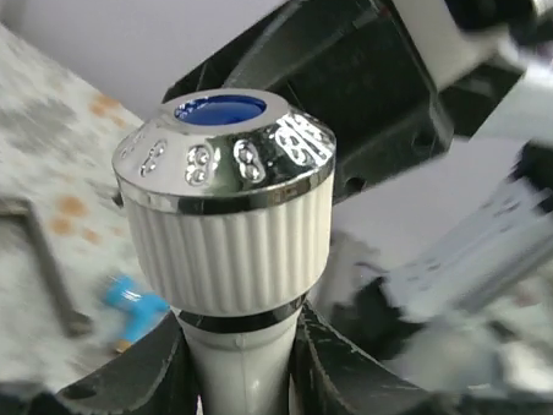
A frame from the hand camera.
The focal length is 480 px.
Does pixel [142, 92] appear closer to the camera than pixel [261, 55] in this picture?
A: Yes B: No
B
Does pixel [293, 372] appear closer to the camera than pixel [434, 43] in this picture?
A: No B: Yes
B
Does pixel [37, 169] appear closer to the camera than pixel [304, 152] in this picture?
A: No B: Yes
A
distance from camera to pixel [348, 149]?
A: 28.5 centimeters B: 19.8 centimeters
B
